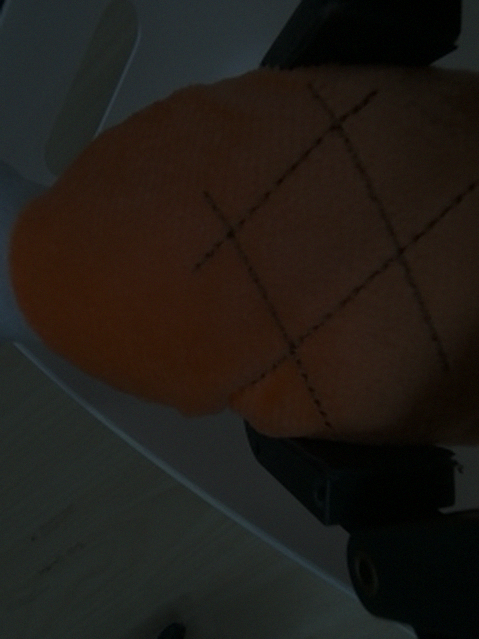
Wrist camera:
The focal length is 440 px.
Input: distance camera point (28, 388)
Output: From where the picture was taken, point (28, 388) is about 13 inches away.
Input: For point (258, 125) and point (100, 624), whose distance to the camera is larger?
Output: Looking at point (258, 125) and point (100, 624), the one further back is point (100, 624).
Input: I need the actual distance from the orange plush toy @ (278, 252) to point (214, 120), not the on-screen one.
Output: The estimated distance from point (214, 120) to the orange plush toy @ (278, 252) is 1 inch.
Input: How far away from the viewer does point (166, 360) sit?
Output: In this image, the depth of point (166, 360) is roughly 3 inches.
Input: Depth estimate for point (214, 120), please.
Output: From the viewpoint of this photo, point (214, 120) is 3 inches away.
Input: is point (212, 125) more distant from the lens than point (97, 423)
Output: No
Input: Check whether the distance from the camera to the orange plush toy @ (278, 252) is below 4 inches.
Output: Yes
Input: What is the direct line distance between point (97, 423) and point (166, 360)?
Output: Between point (97, 423) and point (166, 360), the distance is 10 inches.
